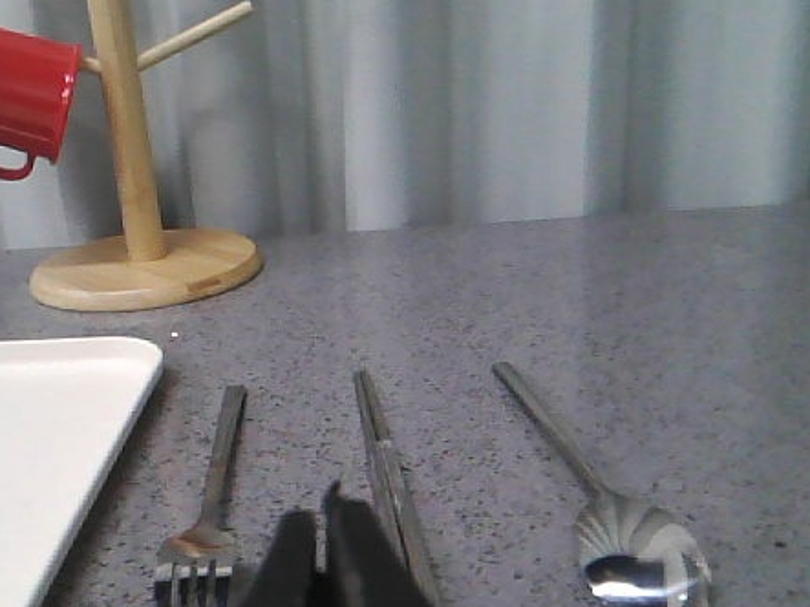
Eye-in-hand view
hmm, the fork at (196,558)... left of my hand or right?
Left.
In gripper-forward terms, how far away is the spoon at (642,565) from the tips?
About 12.8 centimetres.
Relative to where the hand is now, is the slim silver utensil at (399,520) left or right?
Right.
If the end effector travels 16 centimetres straight along where it's pointed, does it stop short of the fork at (196,558)? (Y/N)
N.
